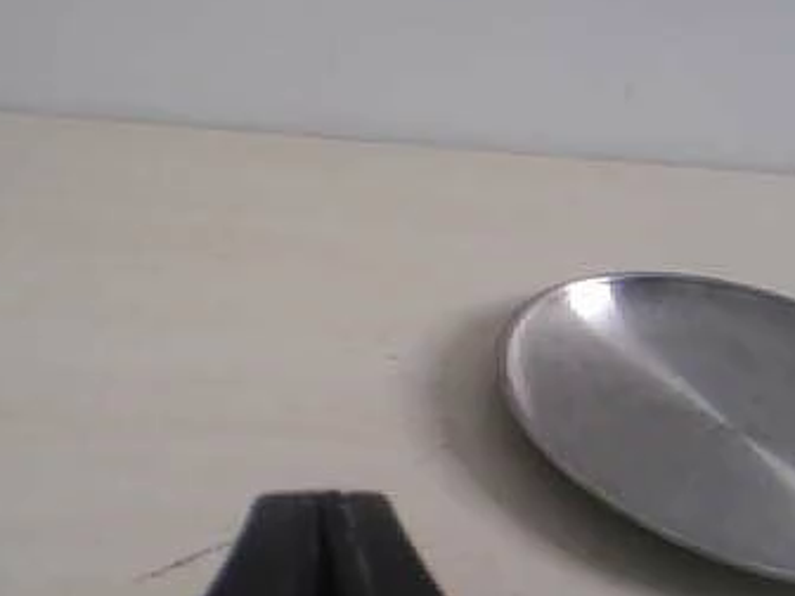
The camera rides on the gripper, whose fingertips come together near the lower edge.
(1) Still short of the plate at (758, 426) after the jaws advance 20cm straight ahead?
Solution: Yes.
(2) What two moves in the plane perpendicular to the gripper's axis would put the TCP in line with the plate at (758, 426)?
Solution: The gripper should go 17.8cm to the right and 15.7cm down.
